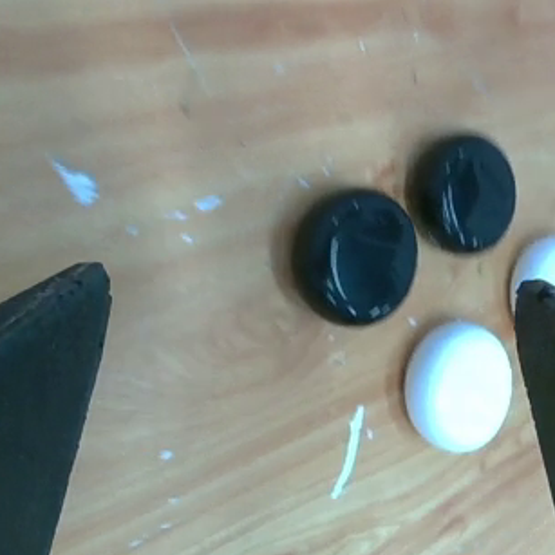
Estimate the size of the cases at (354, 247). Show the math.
Physical size ≈ 4.6 cm
Edge pixels: (354, 188), (354, 324)
Size in pixels = 324 - 188 = 136 px
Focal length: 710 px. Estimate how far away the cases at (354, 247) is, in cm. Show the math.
Distance = focal length * physical size / size in pixels = 710 * 4.6 / 136 = 24.0 cm
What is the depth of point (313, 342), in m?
0.249
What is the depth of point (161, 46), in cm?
21.8
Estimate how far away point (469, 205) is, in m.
0.271
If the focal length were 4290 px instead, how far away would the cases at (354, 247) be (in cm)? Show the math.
Distance = focal length * physical size / size in pixels = 4290 * 4.6 / 136 = 145.1 cm
